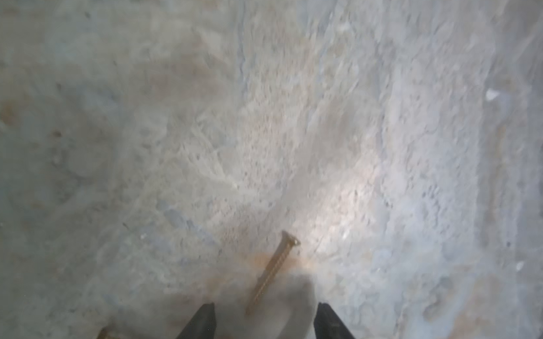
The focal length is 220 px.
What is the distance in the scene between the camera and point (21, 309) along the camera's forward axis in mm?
82

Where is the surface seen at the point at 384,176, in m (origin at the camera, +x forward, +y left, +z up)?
(0.107, -0.054, -0.004)

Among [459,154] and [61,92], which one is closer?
[61,92]

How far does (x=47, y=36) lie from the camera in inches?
3.50

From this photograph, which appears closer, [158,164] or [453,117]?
[158,164]

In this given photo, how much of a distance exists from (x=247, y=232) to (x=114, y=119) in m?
0.07

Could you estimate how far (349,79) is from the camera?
10.6cm

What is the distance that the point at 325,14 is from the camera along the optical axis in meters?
0.11

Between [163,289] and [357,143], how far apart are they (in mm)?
107

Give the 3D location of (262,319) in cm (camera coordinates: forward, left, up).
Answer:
(9.5, 0.4, -6.5)

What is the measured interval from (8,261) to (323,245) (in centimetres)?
13.2

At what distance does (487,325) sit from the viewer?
4.41 inches

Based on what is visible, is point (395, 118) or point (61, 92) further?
point (395, 118)

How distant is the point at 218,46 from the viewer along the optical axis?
98mm

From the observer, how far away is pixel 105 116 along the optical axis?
0.09m

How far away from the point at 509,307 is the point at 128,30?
0.22m

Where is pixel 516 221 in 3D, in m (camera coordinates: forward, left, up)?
(0.117, -0.128, -0.025)

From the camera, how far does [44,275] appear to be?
0.08 meters

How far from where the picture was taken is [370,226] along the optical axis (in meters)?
0.10

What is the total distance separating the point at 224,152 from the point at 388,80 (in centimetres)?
8.4

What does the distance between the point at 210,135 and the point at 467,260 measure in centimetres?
14.0
